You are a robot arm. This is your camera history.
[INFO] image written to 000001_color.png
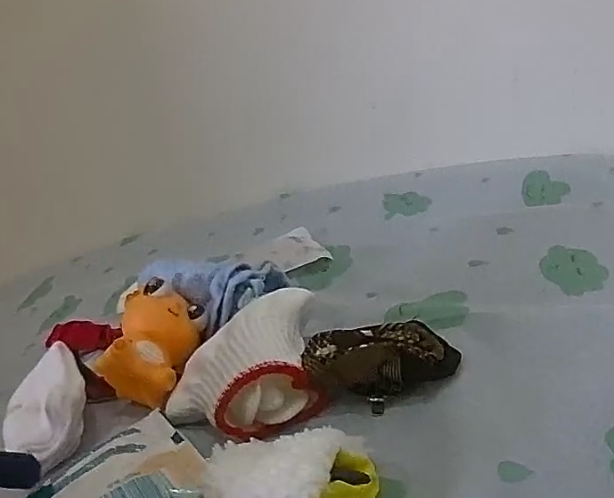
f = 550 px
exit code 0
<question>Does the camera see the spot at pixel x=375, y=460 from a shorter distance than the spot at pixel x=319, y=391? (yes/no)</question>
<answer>yes</answer>
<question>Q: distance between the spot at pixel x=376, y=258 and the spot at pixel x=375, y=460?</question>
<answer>about 20.7 centimetres</answer>
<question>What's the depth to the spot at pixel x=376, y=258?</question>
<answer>about 40.4 centimetres</answer>
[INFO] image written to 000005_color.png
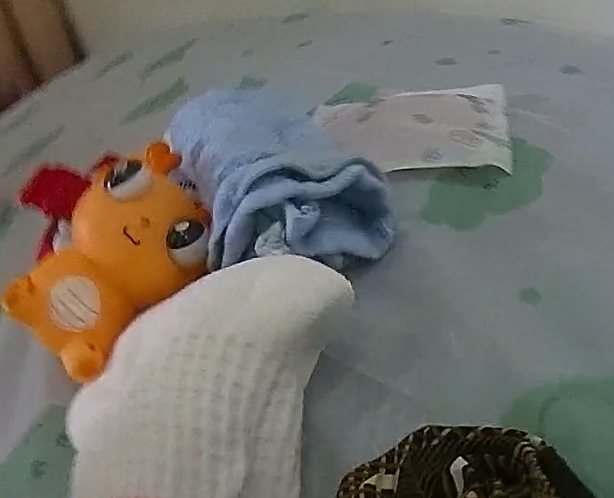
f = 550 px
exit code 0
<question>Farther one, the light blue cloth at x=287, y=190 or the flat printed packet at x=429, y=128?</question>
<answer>the flat printed packet</answer>
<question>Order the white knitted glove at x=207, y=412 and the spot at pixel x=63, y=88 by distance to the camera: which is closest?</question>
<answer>the white knitted glove at x=207, y=412</answer>
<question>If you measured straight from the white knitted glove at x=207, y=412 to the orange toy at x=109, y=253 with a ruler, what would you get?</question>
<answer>about 7.9 centimetres</answer>
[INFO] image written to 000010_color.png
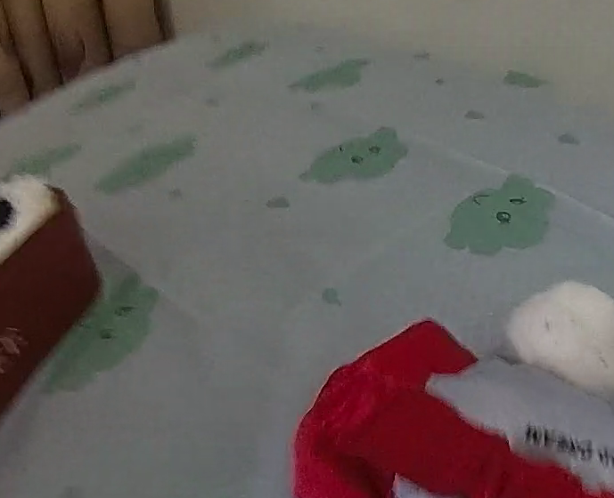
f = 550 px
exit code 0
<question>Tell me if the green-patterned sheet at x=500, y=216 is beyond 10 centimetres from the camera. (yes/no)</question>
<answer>yes</answer>
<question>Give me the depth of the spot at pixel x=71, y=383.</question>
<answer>about 19.8 centimetres</answer>
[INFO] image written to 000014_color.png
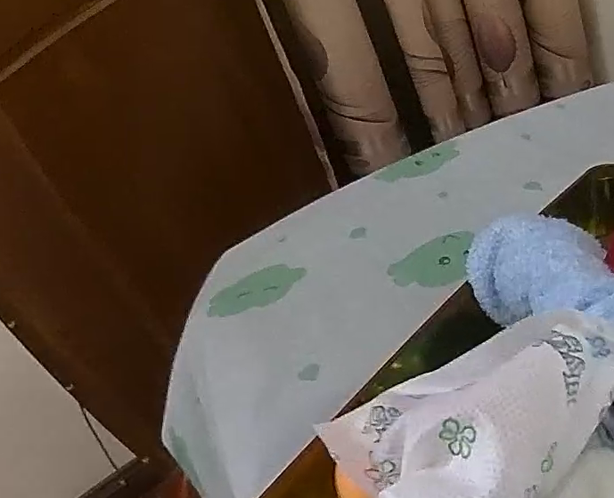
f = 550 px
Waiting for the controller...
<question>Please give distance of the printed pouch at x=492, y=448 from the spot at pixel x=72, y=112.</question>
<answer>about 71.8 centimetres</answer>
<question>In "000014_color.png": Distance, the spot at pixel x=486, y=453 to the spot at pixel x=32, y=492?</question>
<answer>about 119.0 centimetres</answer>
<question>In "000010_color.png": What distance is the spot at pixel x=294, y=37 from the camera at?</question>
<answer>about 49.0 centimetres</answer>
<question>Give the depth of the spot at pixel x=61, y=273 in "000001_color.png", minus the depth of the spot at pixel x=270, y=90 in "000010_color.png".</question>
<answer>27.2 centimetres</answer>
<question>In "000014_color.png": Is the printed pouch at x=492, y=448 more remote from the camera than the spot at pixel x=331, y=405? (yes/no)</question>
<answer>no</answer>
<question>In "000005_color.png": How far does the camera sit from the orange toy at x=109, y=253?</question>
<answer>about 17.3 centimetres</answer>
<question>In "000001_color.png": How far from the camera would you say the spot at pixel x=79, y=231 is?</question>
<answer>about 70.4 centimetres</answer>
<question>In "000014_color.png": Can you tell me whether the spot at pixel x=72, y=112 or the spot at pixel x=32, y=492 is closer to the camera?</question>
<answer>the spot at pixel x=72, y=112</answer>
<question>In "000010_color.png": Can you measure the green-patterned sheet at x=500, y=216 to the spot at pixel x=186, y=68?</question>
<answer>about 33.2 centimetres</answer>
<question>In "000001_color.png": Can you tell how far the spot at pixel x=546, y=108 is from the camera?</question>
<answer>about 49.6 centimetres</answer>
